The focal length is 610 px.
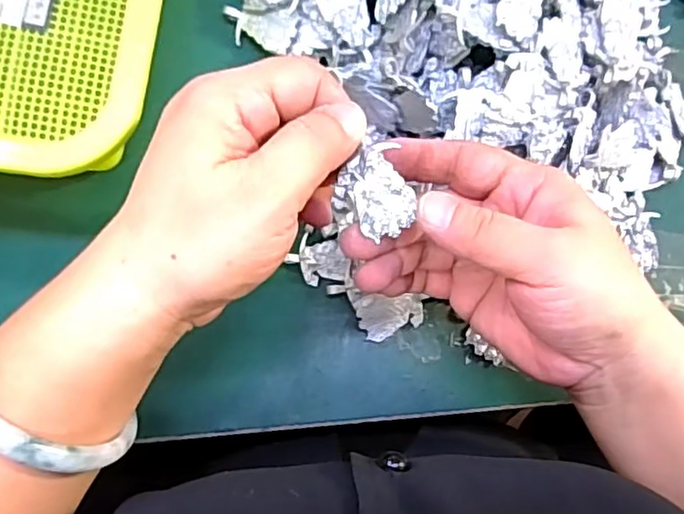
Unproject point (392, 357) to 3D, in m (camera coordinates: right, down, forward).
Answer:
(0.027, 0.055, 0.316)

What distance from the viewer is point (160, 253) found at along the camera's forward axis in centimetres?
20.0

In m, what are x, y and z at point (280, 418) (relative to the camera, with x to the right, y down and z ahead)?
(-0.031, 0.084, 0.307)

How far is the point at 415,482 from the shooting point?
0.197m

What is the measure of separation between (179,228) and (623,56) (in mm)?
235

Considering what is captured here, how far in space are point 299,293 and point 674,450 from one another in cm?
19.2

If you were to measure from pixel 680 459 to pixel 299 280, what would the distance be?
0.198 meters

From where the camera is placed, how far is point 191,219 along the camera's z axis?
199 millimetres

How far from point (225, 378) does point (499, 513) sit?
16.9 centimetres

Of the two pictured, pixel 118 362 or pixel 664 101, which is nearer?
pixel 118 362

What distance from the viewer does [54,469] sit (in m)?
0.209

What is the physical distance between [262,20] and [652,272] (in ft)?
0.822

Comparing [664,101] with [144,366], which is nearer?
[144,366]

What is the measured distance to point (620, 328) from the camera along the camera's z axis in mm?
219

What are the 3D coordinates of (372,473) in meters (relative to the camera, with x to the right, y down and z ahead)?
(0.011, 0.075, 0.202)

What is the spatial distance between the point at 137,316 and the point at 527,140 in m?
0.201

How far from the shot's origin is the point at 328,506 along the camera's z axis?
18.4cm

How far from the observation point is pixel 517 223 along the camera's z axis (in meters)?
0.222

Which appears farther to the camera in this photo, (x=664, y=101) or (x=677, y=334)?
(x=664, y=101)

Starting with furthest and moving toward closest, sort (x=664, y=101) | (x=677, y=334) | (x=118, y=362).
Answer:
1. (x=664, y=101)
2. (x=677, y=334)
3. (x=118, y=362)

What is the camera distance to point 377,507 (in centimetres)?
18.2

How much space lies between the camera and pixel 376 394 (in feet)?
1.016

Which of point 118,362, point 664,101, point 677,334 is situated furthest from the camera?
point 664,101
